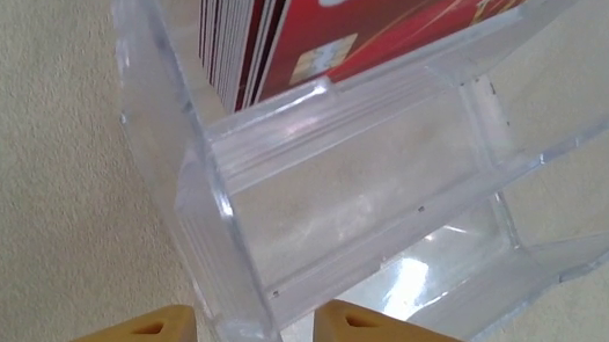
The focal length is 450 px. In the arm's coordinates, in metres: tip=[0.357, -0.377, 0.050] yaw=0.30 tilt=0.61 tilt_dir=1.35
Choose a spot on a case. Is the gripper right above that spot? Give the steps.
Case: at (433, 188)
Going straight down, the gripper lands at: (219, 292)
Gap right in the picture ~ 0.073 m
Gap up in the picture ~ 0.028 m
Picture right, in the arm's axes = (cos(yaw), sin(yaw)) = (cos(0.30), sin(0.30)) = (0.955, 0.296)
Picture up, in the arm's axes = (-sin(yaw), cos(yaw)) = (-0.296, 0.955)
Move = gap right * picture right + gap up * picture up = 0.073 * (0.955, 0.296) + 0.028 * (-0.296, 0.955) = (0.061, 0.048) m
Goal = tip + move = (0.357, -0.377) + (0.061, 0.048) = (0.418, -0.329) m
Distance to move = sqrt(0.061**2 + 0.048**2) = 0.078 m
Lined up (within 0.02 m)? 0.078 >= 0.02, so no
